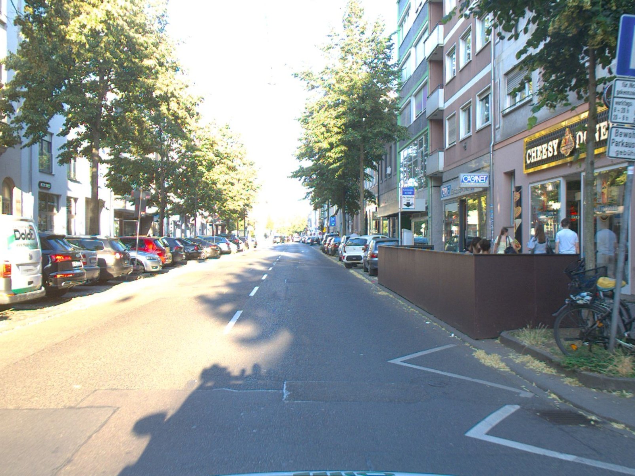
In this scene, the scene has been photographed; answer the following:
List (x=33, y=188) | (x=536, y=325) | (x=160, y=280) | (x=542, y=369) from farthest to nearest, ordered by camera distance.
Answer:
(x=33, y=188), (x=160, y=280), (x=536, y=325), (x=542, y=369)

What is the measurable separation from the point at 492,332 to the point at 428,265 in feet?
12.5

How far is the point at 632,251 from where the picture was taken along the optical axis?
13585mm

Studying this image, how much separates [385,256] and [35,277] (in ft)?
34.8

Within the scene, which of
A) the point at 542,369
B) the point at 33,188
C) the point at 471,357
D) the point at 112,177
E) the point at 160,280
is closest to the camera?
the point at 542,369

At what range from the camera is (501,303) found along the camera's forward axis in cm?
981

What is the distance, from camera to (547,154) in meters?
17.9

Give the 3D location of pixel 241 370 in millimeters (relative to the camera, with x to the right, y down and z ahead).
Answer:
(-843, 1415, 7154)

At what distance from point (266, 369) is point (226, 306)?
610 centimetres

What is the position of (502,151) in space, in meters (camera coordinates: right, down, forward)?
(6.29, -2.80, 21.86)

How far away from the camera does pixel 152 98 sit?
899 inches

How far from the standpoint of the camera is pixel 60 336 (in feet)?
32.1

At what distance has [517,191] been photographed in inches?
793

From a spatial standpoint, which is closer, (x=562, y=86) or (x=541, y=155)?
(x=562, y=86)

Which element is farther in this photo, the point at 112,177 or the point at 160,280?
the point at 112,177

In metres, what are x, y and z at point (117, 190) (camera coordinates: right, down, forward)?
(-11.31, -2.57, 36.11)

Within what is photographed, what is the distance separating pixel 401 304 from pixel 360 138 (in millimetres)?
20675

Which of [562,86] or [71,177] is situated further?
[71,177]

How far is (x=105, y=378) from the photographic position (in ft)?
22.2

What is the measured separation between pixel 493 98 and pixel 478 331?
48.0 feet

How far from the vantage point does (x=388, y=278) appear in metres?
19.1

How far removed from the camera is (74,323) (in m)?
11.3

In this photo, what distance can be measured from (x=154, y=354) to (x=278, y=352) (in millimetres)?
1573
